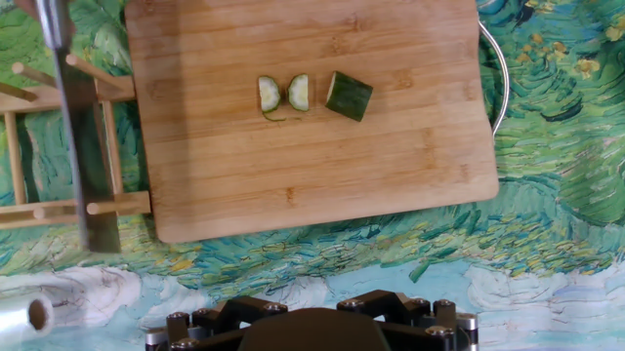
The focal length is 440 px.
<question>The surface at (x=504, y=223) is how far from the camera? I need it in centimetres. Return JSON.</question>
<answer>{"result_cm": 45.0}</answer>
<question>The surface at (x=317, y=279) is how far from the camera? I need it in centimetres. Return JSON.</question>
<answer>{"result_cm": 44.7}</answer>
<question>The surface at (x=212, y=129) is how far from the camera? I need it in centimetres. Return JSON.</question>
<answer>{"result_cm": 42.8}</answer>
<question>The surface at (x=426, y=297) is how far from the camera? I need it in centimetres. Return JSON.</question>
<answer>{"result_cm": 45.1}</answer>
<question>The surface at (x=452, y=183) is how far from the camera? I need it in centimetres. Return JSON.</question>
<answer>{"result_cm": 43.6}</answer>
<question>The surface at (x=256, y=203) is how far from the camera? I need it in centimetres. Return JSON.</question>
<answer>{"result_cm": 43.1}</answer>
